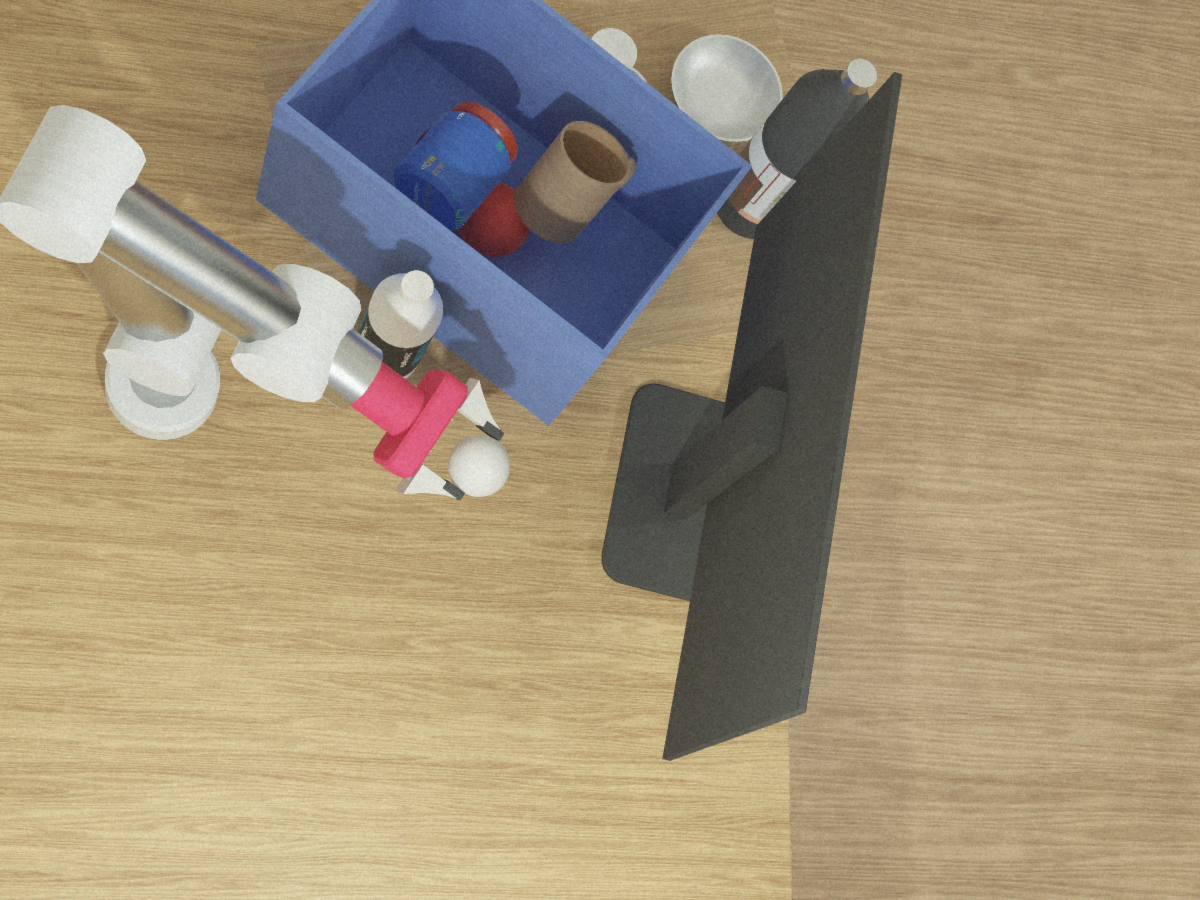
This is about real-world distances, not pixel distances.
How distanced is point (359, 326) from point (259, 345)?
0.338 m

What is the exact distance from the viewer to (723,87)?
201.6 cm

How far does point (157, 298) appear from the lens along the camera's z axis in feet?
4.930

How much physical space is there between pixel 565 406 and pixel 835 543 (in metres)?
0.878

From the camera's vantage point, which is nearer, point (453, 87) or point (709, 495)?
point (709, 495)

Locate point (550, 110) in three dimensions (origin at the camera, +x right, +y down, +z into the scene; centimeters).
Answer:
(-5.2, -35.5, 187.4)

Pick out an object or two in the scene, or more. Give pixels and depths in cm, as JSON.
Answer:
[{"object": "mug", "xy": [565, 189], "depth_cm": 177.0}]

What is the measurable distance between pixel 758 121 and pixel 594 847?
32.21 inches

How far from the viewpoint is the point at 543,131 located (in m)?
1.916

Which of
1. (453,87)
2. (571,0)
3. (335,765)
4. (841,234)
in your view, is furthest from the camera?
(571,0)

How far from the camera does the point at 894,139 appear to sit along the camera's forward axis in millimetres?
2852

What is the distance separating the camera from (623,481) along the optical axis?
1.851 metres

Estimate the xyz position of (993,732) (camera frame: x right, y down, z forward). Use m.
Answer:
(0.575, 0.413, 2.622)

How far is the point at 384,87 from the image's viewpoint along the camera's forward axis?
1.907 m

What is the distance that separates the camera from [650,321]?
191.9 cm

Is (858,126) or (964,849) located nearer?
(858,126)

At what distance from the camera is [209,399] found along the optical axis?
1.734 metres

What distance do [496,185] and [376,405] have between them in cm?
33.8
